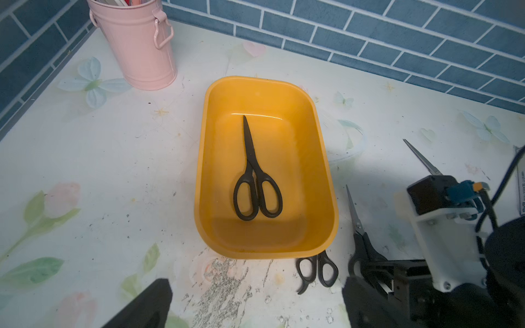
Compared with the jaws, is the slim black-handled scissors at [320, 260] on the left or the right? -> right
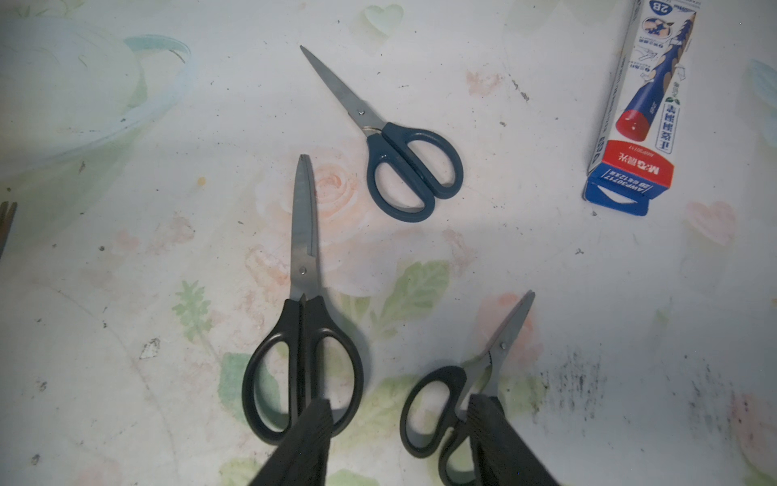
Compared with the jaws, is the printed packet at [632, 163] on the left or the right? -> right
